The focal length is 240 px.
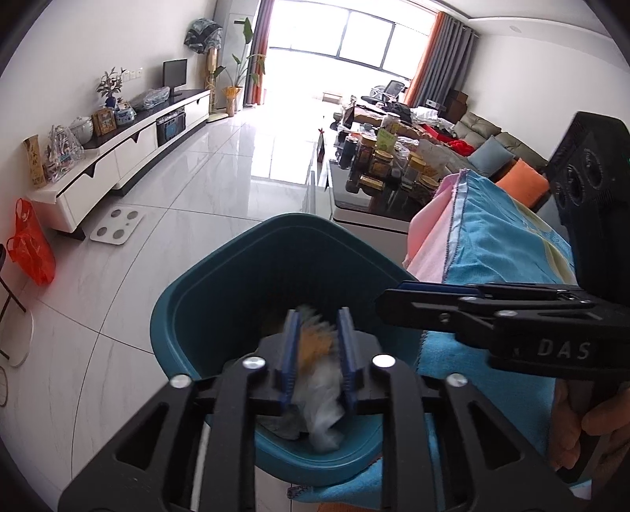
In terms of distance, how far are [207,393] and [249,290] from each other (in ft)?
0.611

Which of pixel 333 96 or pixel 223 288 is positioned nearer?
pixel 223 288

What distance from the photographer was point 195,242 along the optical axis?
107.2 centimetres

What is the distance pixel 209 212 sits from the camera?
4.075ft

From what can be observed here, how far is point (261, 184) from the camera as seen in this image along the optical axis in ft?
5.102

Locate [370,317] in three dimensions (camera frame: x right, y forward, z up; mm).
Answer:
(54, 241, -67)

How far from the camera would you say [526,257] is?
0.226m

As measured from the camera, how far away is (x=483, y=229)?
0.222m

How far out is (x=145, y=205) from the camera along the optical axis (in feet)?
3.824

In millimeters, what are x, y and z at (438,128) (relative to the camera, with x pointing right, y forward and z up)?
(1399, 2304, 1442)

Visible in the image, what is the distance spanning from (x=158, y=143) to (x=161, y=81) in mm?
843

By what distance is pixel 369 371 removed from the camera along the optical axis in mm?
73

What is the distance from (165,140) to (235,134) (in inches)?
31.33

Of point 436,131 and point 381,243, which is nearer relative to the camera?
point 381,243

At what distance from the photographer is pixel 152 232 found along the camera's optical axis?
1.048 meters

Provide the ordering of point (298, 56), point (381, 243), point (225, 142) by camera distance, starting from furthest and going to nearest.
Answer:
1. point (298, 56)
2. point (225, 142)
3. point (381, 243)

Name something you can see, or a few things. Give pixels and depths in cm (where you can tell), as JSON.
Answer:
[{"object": "white tissue", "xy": [324, 409]}, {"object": "orange peel", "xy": [315, 344]}, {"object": "scale", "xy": [116, 230], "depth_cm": 98.3}, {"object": "red bag", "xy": [31, 252]}, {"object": "white TV cabinet", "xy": [118, 153]}, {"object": "teal trash bin", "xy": [220, 291], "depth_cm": 21.4}]

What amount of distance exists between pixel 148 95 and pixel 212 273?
2168 mm
